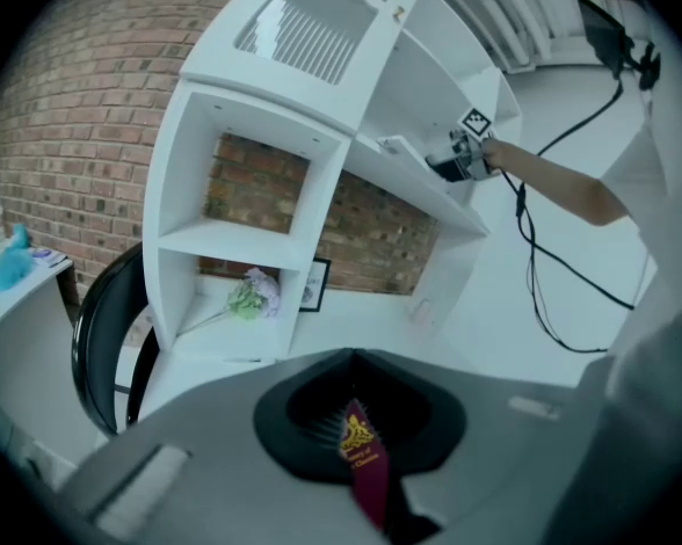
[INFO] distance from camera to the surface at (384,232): 29 inches
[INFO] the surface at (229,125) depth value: 11 inches
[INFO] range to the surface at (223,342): 14 inches
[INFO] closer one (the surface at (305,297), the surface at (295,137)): the surface at (295,137)
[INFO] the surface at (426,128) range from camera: 20 inches
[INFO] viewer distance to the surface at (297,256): 14 inches
